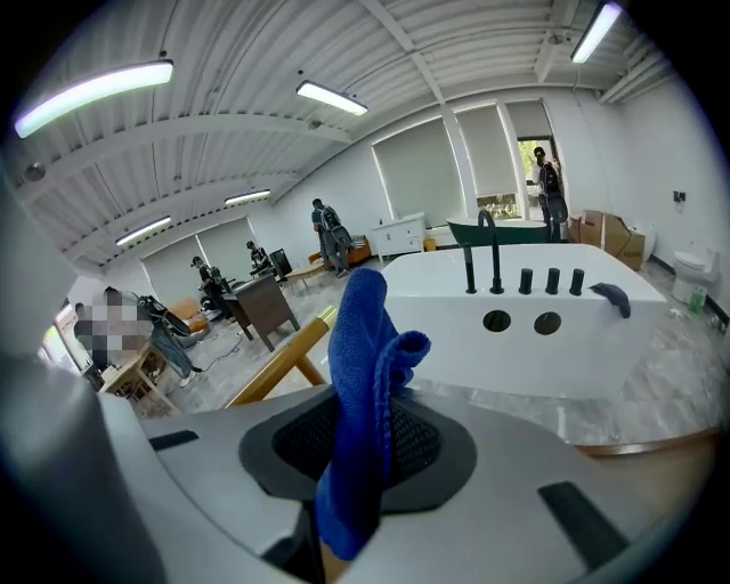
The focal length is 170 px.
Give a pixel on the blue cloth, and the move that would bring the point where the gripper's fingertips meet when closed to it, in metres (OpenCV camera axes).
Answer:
(362, 341), offset (0.008, -0.030, -0.009)

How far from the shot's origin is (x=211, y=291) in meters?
3.177

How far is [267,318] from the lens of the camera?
5.561 ft

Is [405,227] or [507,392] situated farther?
[405,227]

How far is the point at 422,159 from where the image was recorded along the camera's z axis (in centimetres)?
263.1

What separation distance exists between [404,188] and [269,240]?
415.2 centimetres

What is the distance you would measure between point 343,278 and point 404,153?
280.4 centimetres

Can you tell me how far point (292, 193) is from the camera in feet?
13.890

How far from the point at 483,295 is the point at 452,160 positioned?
11.006ft

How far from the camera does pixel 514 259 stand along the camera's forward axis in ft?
2.355

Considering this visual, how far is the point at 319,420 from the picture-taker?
76mm

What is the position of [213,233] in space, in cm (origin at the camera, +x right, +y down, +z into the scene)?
(-397.9, -185.6, 366.2)

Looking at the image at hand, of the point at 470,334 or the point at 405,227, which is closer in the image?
the point at 470,334

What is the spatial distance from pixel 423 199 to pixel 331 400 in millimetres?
3842

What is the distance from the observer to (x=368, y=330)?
0.332 feet

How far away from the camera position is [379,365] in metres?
0.090

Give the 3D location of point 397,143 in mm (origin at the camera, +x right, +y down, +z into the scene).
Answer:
(714, -3114, 2654)

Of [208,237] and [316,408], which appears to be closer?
[316,408]
